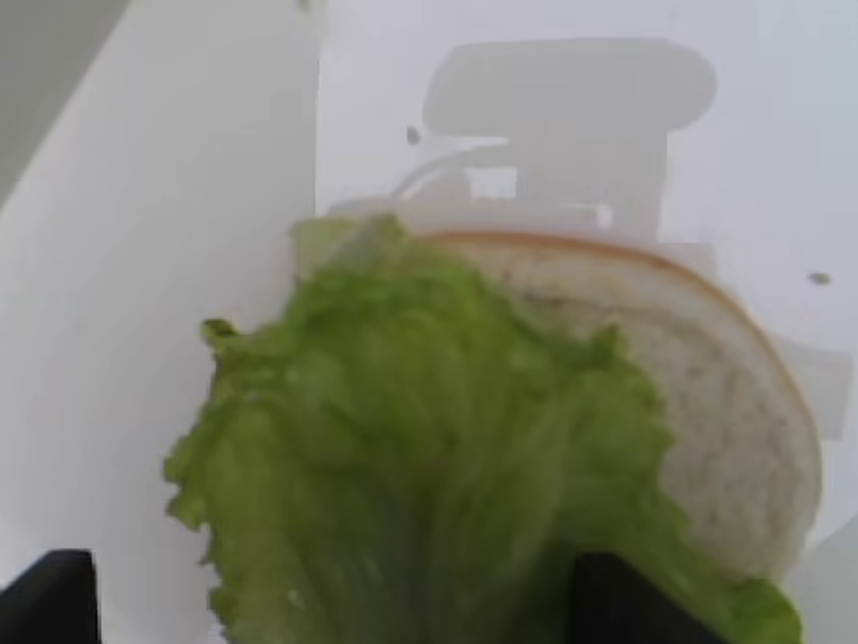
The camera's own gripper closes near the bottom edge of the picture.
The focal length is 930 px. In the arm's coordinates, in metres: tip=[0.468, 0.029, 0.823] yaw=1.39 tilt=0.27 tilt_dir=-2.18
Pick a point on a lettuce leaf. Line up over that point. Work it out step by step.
Lettuce leaf: at (404, 457)
Going straight down, the gripper lands at: (347, 597)
Error right in the image ≈ 0.007 m
Error up in the image ≈ 0.021 m
Image right, in the arm's axes = (cos(yaw), sin(yaw)) = (cos(1.39), sin(1.39)) = (0.180, 0.984)
Image up, in the arm's axes = (-sin(yaw), cos(yaw)) = (-0.984, 0.180)
Move = error right · image right + error up · image up = 0.007 · (0.180, 0.984) + 0.021 · (-0.984, 0.180) = (-0.019, 0.011) m
Target = tip + move = (0.468, 0.029) + (-0.019, 0.011) = (0.449, 0.040) m
Distance to move = √((-0.019)² + 0.011²) = 0.022 m
Lined up to begin with (within 0.02 m)? 0.022 ≥ 0.02, so no
